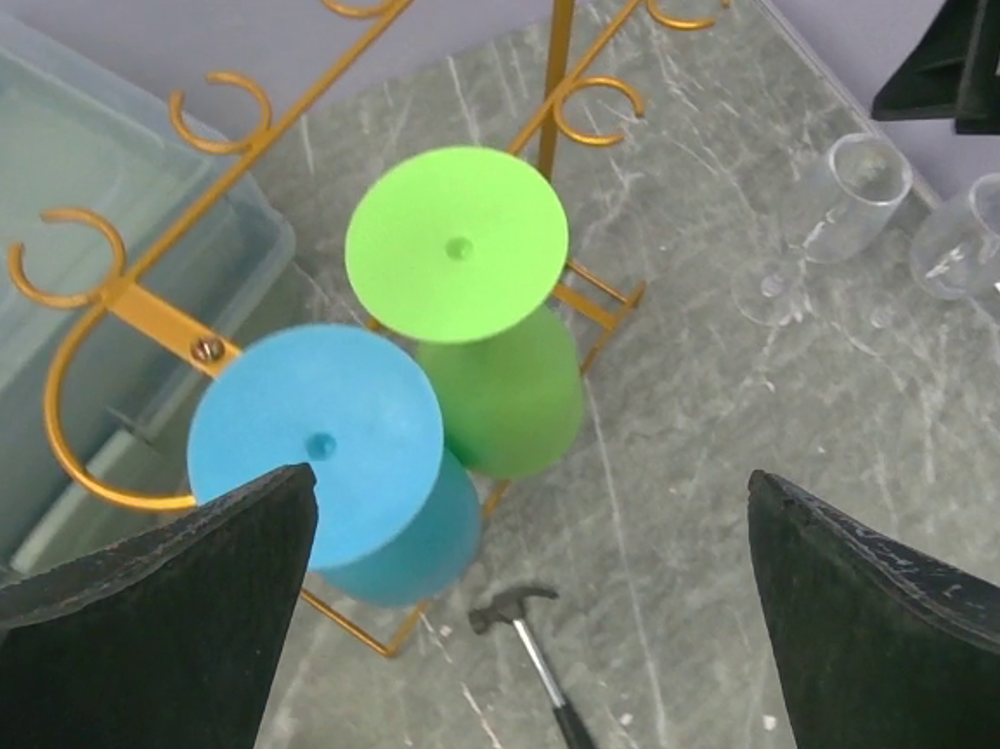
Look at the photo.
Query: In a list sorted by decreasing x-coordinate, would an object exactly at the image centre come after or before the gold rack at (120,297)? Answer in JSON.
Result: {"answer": "before"}
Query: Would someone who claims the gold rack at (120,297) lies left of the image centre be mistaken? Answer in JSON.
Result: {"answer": "no"}
